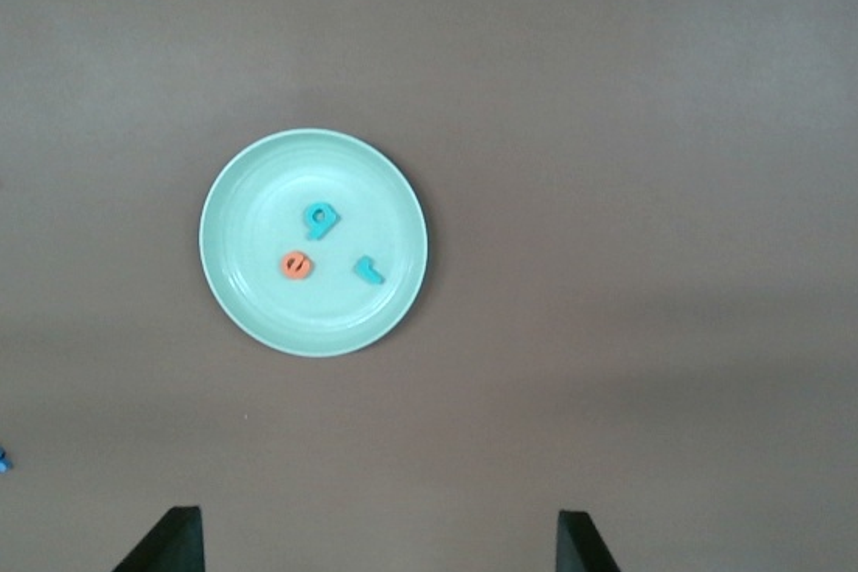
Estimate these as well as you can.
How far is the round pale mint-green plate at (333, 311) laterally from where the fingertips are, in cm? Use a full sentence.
The lateral shift required before the jaws line up with the round pale mint-green plate at (333, 311) is 7.0 centimetres to the left.
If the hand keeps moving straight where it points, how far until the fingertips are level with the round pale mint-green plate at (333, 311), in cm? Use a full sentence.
Ignoring sideways offset, the round pale mint-green plate at (333, 311) is ahead of the fingertips along the approach axis by 39.6 centimetres.
